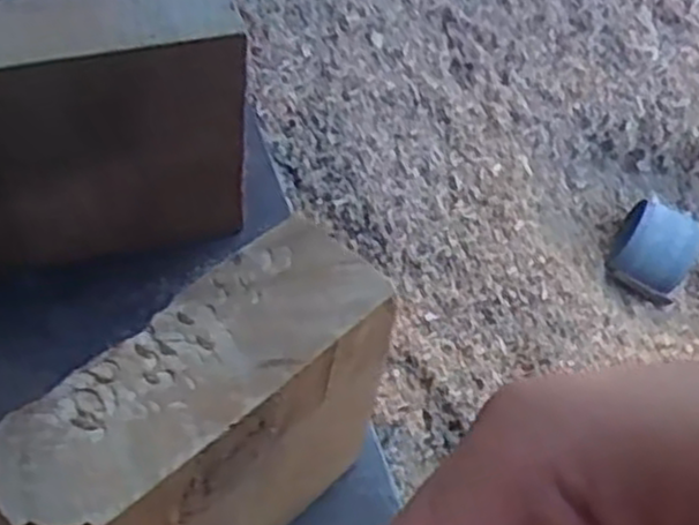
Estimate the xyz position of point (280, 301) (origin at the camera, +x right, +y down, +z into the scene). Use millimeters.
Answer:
(-17, 10, 221)

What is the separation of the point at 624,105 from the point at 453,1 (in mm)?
338

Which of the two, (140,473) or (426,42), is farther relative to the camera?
(426,42)

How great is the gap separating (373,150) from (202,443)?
1.173m

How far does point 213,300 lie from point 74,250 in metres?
0.137

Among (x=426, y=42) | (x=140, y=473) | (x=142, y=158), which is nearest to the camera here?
(x=140, y=473)

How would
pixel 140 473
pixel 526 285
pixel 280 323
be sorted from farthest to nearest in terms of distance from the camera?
pixel 526 285, pixel 280 323, pixel 140 473

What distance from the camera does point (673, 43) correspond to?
157.0cm

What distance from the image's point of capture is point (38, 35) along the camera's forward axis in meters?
0.272

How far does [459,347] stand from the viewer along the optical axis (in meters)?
1.254

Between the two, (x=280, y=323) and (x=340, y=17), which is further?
(x=340, y=17)

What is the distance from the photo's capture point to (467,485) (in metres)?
0.144

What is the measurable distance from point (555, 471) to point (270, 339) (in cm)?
8.9

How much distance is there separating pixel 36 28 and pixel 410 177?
3.636 ft

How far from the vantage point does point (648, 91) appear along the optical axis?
1541 millimetres

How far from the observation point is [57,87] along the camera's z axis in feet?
0.919

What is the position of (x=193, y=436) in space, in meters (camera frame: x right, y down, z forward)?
(-0.034, 0.038, 0.192)

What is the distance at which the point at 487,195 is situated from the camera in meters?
1.400

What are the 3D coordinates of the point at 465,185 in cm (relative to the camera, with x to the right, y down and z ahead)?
(18.0, -12.0, 139.6)

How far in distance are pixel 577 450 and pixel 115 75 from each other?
20.1cm

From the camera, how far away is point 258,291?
8.75 inches

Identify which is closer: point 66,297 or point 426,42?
point 66,297

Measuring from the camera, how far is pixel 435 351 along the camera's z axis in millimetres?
1233
